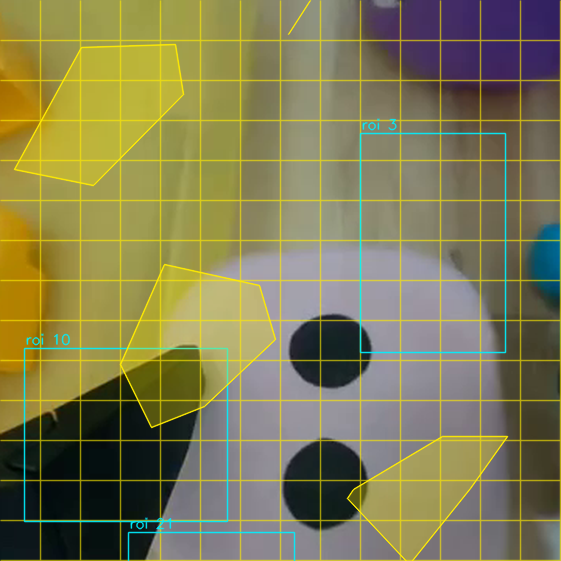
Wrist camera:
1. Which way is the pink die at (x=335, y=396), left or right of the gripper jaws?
left
